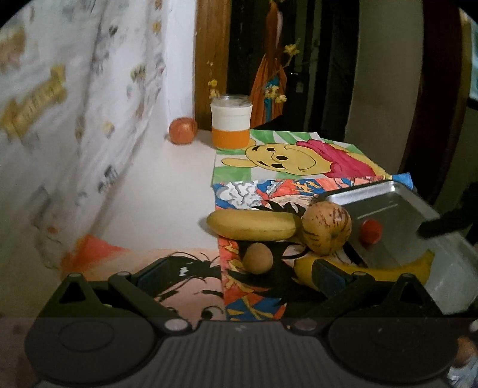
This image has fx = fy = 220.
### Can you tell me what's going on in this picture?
A dark gripper reaches in from the bottom of the view over a white surface partly covered with colourful cartoon-printed material. Several fruit-like items, including yellow elongated ones and rounder brown and red ones, are spread around, some near or on a grey tray to the right. A jar stands further back, with a pale patterned curtain-like sheet on the left and a dark doorway behind.

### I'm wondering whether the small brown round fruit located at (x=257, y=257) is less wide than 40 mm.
yes

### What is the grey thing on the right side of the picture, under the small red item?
A tray

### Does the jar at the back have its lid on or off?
Lid on

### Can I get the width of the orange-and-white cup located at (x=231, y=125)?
77 mm

